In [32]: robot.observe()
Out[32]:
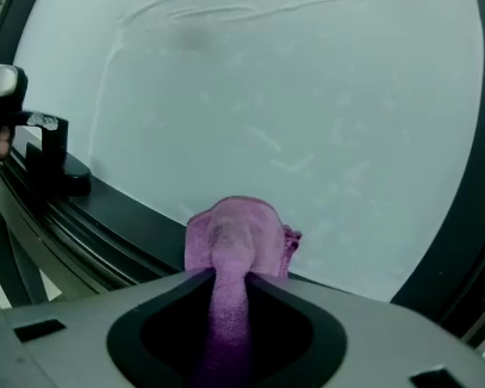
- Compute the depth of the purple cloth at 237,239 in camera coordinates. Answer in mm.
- The purple cloth at 237,239 sits about 102 millimetres away.
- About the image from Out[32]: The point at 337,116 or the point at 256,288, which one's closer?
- That's the point at 256,288.
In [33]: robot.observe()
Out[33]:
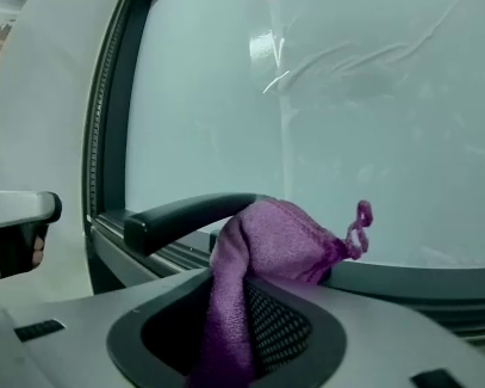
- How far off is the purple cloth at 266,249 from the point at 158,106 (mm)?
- About 341 millimetres, straight-line.
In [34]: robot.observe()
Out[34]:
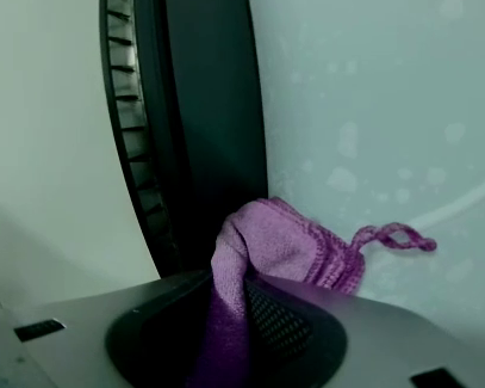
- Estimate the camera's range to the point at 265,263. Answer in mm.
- 106 millimetres or so.
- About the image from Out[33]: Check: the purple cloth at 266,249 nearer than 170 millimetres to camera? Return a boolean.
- True
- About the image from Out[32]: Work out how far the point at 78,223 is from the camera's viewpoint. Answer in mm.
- 116 millimetres.
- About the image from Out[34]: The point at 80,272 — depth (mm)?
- That's 161 millimetres.
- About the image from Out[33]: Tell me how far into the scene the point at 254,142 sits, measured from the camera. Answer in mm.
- 201 millimetres, roughly.
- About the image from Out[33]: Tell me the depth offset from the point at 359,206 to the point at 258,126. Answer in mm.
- by 50 millimetres
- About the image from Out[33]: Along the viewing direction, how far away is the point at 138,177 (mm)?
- It's about 359 millimetres away.
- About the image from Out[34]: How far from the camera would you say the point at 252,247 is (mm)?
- I'd estimate 107 millimetres.
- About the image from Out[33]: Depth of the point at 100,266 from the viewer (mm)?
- Around 374 millimetres.
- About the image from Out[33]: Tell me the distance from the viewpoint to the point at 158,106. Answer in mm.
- Maybe 310 millimetres.
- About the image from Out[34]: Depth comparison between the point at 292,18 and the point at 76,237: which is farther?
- It's the point at 76,237.
